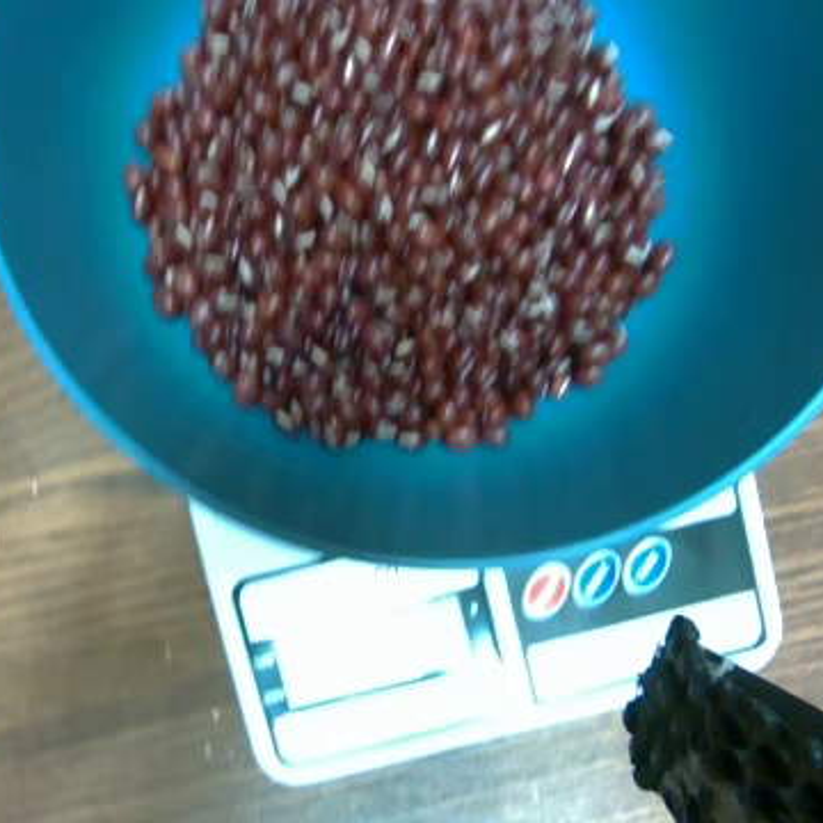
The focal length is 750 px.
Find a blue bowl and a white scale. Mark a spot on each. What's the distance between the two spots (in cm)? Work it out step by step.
Blue bowl: at (794, 88), depth: about 15.0 cm
White scale: at (398, 664), depth: about 20.7 cm
Difference across the image: about 15.5 cm
Depth difference = 20.7 - 15.0 = 5.7 cm
Total distance = sqrt(difference across the image^2 + depth difference^2) = sqrt(15.5^2 + 5.7^2) = 16.5 cm
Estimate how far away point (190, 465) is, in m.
0.135
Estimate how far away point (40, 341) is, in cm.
12.6
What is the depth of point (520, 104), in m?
0.174
